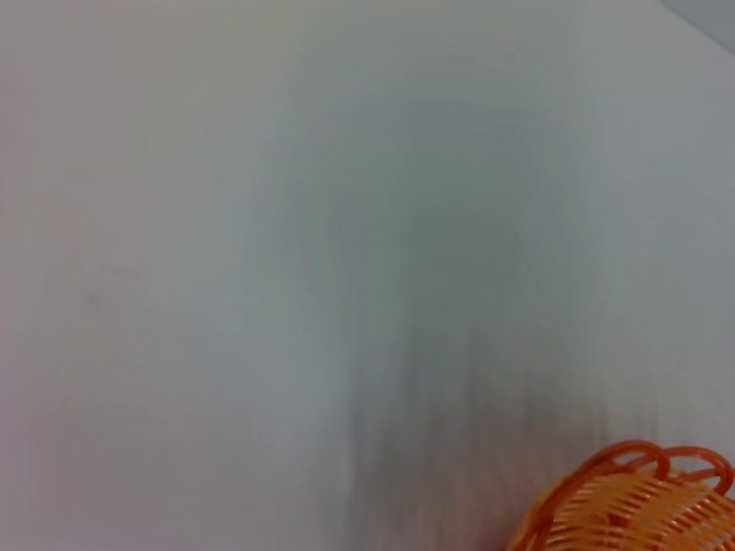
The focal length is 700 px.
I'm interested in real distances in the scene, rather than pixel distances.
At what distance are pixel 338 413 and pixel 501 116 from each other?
142 mm

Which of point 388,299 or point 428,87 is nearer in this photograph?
point 388,299

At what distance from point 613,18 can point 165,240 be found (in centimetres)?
25.7

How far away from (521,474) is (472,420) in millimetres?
28

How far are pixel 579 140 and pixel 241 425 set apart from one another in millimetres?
198

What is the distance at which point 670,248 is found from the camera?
0.327 metres

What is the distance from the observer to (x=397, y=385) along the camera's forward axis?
0.227 metres

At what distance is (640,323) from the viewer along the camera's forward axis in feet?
0.991

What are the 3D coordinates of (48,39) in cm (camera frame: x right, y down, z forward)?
(-8.3, -6.4, 18.9)

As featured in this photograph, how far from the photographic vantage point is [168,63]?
20.7 cm

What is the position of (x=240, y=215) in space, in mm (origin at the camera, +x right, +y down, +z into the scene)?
(-36, -19, 209)

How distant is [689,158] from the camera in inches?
13.89

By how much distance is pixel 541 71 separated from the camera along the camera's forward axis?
0.303 m

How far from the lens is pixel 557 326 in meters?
0.273

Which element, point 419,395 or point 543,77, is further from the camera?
point 543,77

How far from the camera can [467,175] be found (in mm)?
265

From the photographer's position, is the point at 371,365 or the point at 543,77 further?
the point at 543,77
